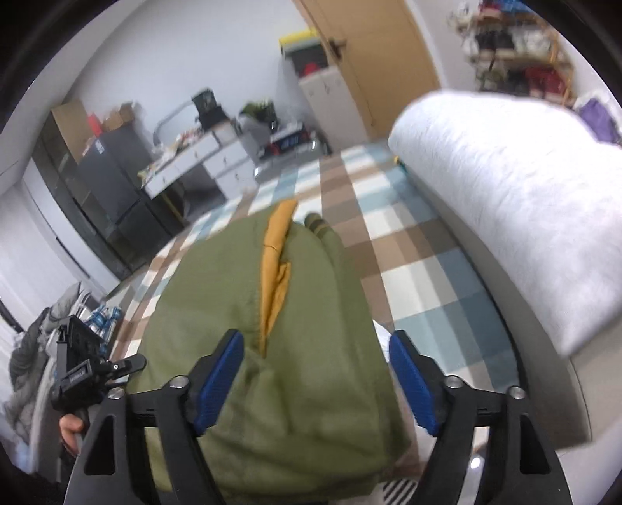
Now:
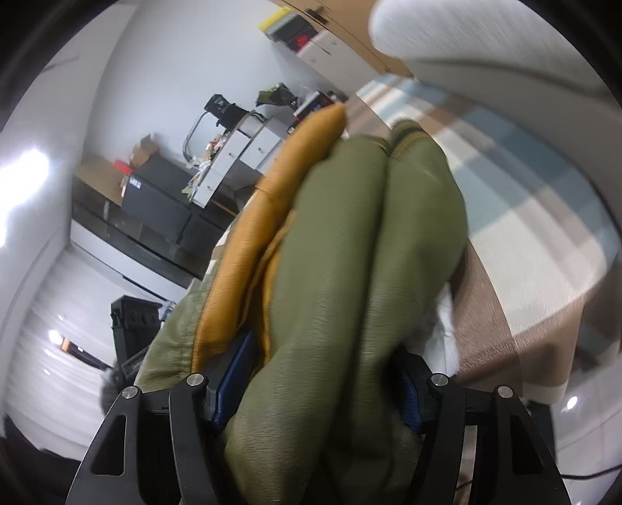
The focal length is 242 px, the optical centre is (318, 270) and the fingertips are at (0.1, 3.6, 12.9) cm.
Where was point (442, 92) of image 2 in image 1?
[425, 205]
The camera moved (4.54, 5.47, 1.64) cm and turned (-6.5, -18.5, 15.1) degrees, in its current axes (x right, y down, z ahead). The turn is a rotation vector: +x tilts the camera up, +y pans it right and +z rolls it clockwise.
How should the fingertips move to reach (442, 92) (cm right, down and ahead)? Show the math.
In image 1: (425, 205)
Lens distortion: too large to triangulate
Depth by eye ≈ 17.5 cm
Right of the camera ≈ 12.9 cm
Down from the camera ≈ -18.6 cm
From the fingertips = (right, down, depth) - fingertips = (12.9, -18.6, 17.5) - (0.1, 3.6, 12.9) = (12.8, -22.2, 4.6) cm
Between the fingers? no
